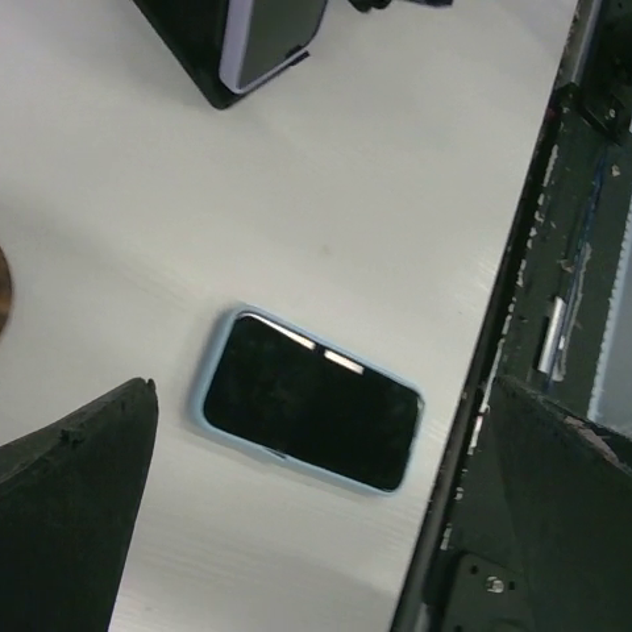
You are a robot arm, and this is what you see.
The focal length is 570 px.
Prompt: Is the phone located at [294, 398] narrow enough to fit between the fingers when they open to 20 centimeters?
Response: Yes.

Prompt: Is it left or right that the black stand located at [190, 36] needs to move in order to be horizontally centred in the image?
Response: Right.

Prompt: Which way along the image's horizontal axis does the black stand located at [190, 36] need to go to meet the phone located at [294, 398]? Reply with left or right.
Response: Right.

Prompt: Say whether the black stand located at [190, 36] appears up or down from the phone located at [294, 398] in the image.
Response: Up.

